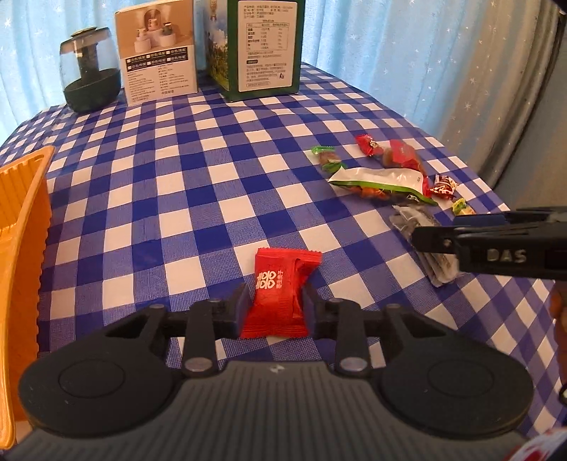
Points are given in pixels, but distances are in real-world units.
**What's the straight distance from pixel <326, 154> over to pixel <437, 335>?**
24.2 cm

**Depth estimate for pixel <326, 154>, please.**
28.4 cm

**how much farther is pixel <391, 72> compared to pixel <211, 66>**
26.2 cm

**Is the gap between the camera and pixel <241, 69> smaller than 30 cm?**
nope

**How far from pixel <241, 69> is pixel <211, 66>?**
10.8 cm

**What's the range from the camera to pixel <321, 442>?**
3.6 cm

